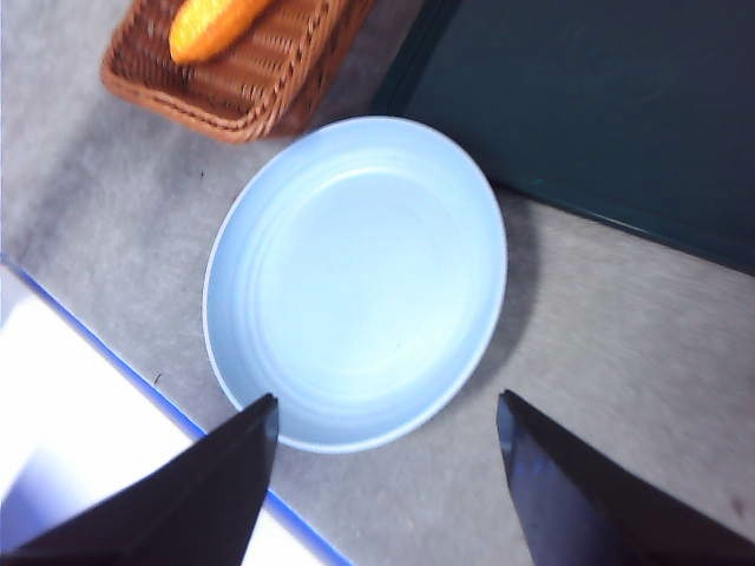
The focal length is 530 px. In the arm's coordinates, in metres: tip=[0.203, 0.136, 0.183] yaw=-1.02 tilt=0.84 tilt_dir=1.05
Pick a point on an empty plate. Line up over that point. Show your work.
Empty plate: pixel (354, 283)
Where the gripper would land: (541, 443)
Gap right in the image ≈ -0.103 m
Gap up in the image ≈ 0.094 m
Image right, in the arm's axes = (cos(yaw), sin(yaw)) = (cos(-1.02), sin(-1.02)) = (0.523, -0.852)
Image up, in the arm's axes = (-sin(yaw), cos(yaw)) = (0.852, 0.523)
Move = gap right × image right + gap up × image up = -0.103 × (0.523, -0.852) + 0.094 × (0.852, 0.523) = (0.026, 0.137) m
New position = tip + move = (0.203, 0.136) + (0.026, 0.137) = (0.229, 0.273) m
Length of the move = √(0.026² + 0.137²) = 0.139 m
Lined up already (within 0.02 m)? 0.139 ≥ 0.02, so no
